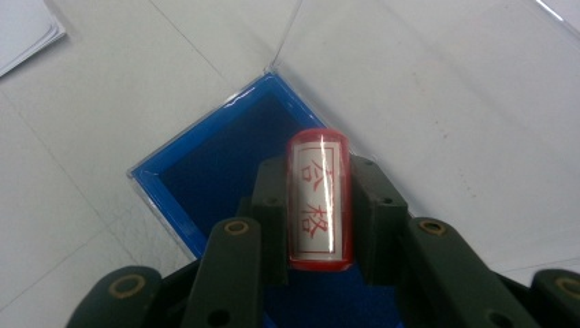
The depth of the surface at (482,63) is 18 centimeters.
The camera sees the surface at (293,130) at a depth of 14 centimeters.
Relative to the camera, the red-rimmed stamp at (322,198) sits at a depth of 9 centimeters.
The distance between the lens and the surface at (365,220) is 8 centimeters.
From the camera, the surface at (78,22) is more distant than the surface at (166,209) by 4 centimeters.
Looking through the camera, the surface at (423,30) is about 18 centimeters away.
